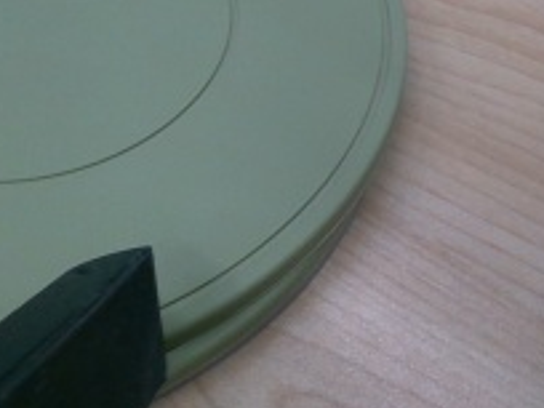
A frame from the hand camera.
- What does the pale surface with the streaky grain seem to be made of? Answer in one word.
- Wood
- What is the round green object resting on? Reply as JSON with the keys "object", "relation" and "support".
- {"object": "round green object", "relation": "on", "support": "table"}
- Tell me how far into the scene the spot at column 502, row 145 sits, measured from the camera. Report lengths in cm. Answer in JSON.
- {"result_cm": 13.0}
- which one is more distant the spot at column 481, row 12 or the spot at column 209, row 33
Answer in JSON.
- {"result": "spot at column 481, row 12"}
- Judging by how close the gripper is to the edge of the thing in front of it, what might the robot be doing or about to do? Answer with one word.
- Grasping
